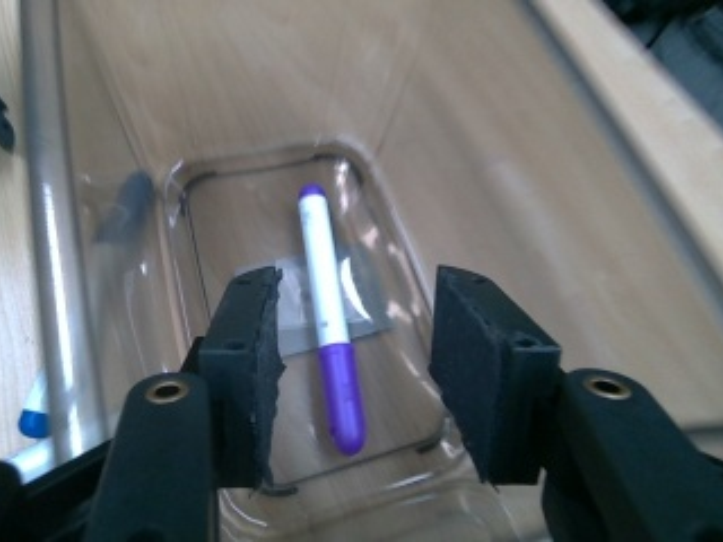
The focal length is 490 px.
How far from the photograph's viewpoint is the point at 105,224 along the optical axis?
24.3cm

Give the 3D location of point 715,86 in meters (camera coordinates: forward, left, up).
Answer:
(1.454, -0.975, 0.511)

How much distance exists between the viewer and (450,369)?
0.10 m

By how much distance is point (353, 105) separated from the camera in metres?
0.31

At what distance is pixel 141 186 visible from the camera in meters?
0.25

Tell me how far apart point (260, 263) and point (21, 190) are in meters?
0.13

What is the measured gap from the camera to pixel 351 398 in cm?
21.5

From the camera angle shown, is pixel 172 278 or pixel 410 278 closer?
pixel 172 278

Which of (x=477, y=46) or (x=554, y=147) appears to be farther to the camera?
(x=477, y=46)

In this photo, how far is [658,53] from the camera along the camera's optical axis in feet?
4.85

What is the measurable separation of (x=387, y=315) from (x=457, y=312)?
0.527ft

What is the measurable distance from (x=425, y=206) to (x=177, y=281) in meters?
0.14

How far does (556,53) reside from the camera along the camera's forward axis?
1.209ft

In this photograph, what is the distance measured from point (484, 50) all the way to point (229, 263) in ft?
0.79

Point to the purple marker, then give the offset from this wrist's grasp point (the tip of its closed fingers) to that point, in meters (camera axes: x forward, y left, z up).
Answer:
[328, 317], offset (0.114, 0.014, -0.015)

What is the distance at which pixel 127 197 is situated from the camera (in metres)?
0.25

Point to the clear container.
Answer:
(48,170)

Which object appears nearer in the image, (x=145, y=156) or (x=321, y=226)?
(x=321, y=226)

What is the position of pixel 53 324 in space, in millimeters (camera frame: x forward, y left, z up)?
(214, 143, -25)
